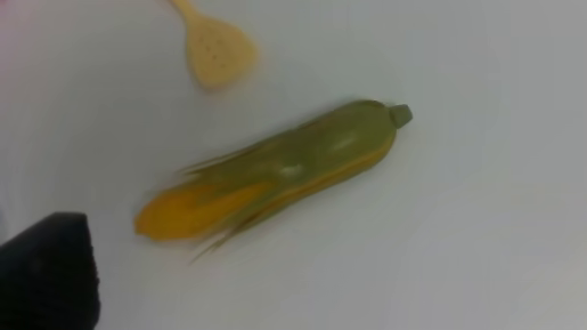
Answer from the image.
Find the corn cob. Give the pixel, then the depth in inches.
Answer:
x=274, y=170, 18.4 inches
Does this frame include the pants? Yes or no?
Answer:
No.
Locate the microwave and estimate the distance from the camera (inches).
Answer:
I can't find the microwave in this picture.
